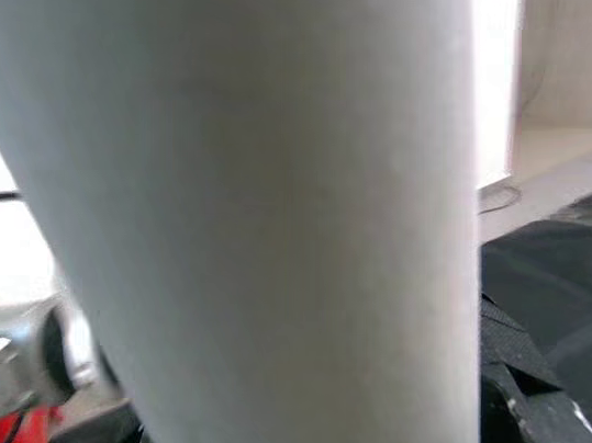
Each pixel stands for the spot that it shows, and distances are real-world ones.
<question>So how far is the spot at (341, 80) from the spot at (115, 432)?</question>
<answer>6.0 cm.</answer>
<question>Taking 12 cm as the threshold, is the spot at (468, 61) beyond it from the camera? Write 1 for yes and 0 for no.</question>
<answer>0</answer>
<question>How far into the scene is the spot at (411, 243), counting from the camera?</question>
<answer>5.1 cm.</answer>
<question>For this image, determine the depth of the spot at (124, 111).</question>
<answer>4.1 cm.</answer>
